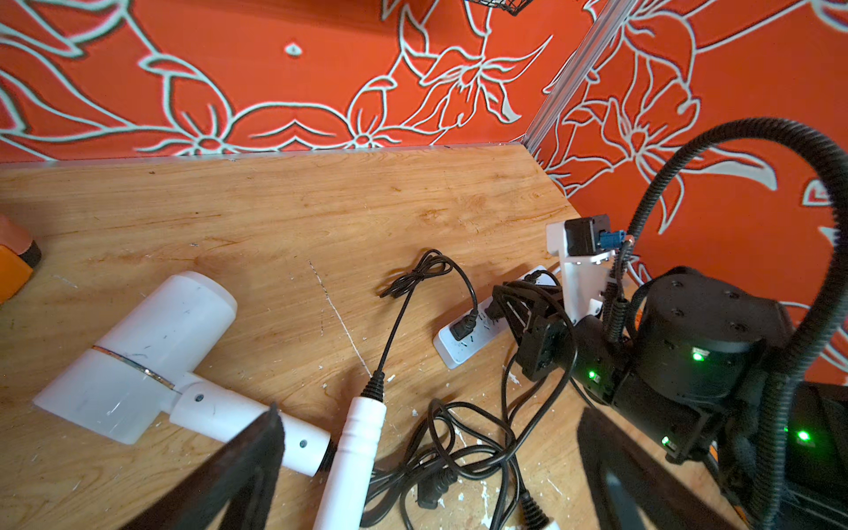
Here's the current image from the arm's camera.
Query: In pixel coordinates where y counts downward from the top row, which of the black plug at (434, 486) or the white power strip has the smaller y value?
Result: the white power strip
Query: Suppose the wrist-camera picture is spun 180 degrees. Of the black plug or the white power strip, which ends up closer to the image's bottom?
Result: the white power strip
